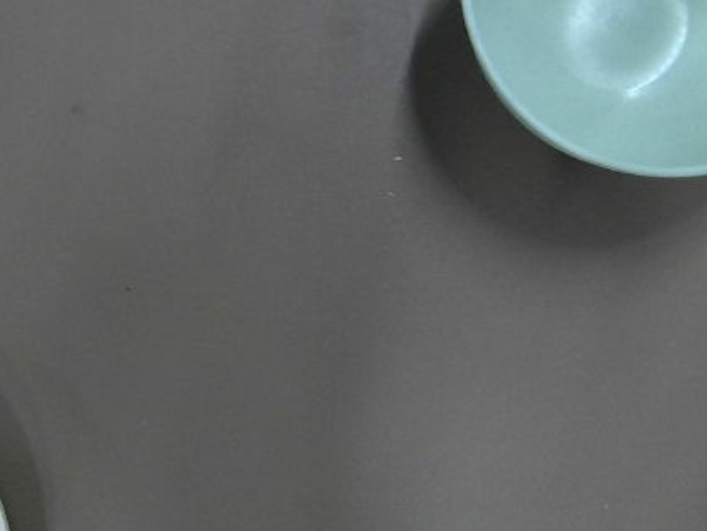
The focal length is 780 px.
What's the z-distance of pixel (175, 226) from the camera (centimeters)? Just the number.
31.4
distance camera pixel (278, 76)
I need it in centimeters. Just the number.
31.3
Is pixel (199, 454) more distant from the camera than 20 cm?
yep
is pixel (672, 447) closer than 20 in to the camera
yep
